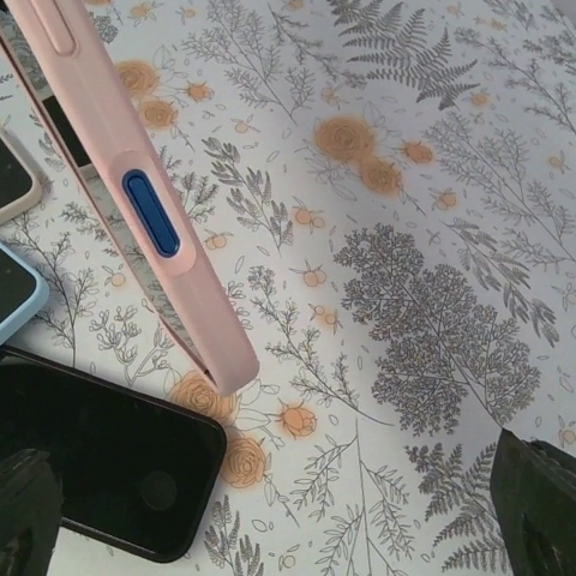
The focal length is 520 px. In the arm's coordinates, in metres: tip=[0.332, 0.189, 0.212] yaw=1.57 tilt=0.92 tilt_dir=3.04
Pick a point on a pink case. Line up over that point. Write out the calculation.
Pink case: at (78, 81)
Where the gripper would land: (244, 525)
Gap right in the image ≈ -0.040 m
Gap up in the image ≈ 0.061 m
Image right, in the arm's axes = (cos(yaw), sin(yaw)) = (cos(1.57), sin(1.57)) = (0.001, 1.000)
Image up, in the arm's axes = (-sin(yaw), cos(yaw)) = (-1.000, 0.001)
Move = gap right · image right + gap up · image up = -0.040 · (0.001, 1.000) + 0.061 · (-1.000, 0.001) = (-0.061, -0.040) m
New position = tip + move = (0.332, 0.189) + (-0.061, -0.040) = (0.271, 0.149) m
Distance to move = √((-0.061)² + (-0.040)²) = 0.073 m
Lined up already (within 0.02 m)? 0.073 ≥ 0.02, so no
